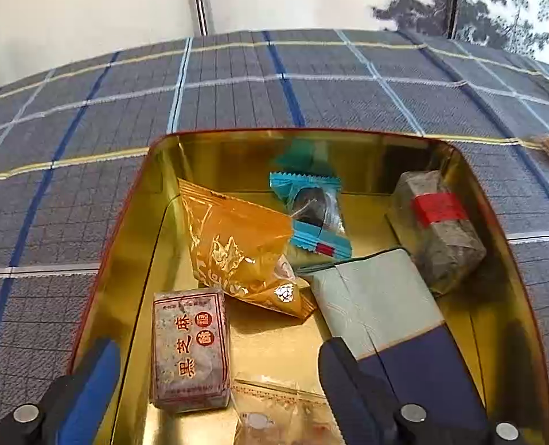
Q1. In terms of distance to the camera, which is greater: the spot at column 371, row 426 or the spot at column 107, row 162? Answer in a sentence.
A1. Checking the spot at column 371, row 426 against the spot at column 107, row 162, the farther from the camera turns out to be the spot at column 107, row 162.

Q2. Give the depth of the spot at column 118, row 38 relative to the camera. Answer in a sentence.
A2. The distance from the camera to the spot at column 118, row 38 comes out to 54.9 cm.

Q3. which is nearer, the spot at column 308, row 179 or the spot at column 432, row 348
Answer in a sentence.
A3. For the spot at column 308, row 179 versus the spot at column 432, row 348, closer to the camera is the spot at column 432, row 348.

